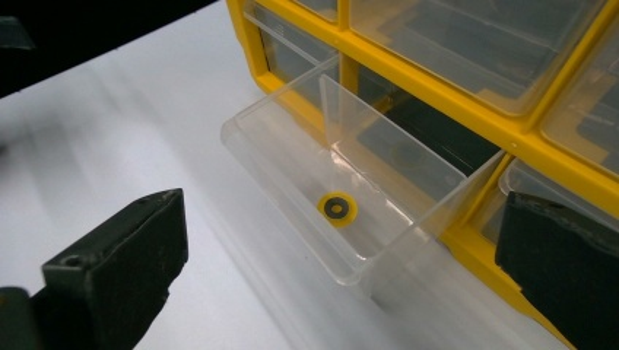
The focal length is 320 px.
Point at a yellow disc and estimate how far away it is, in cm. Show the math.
Location: (336, 206)
Endpoints: (325, 193), (352, 220)
Apparent size = √((352 - 325)² + (220 - 193)²) = 38 px
Actual size ≈ 2.9 cm
Depth = focal length · actual size / apparent size = 320 · 2.9 / 38 = 24.4 cm
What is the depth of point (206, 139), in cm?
32.5
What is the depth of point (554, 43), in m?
0.12
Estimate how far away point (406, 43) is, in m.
0.17
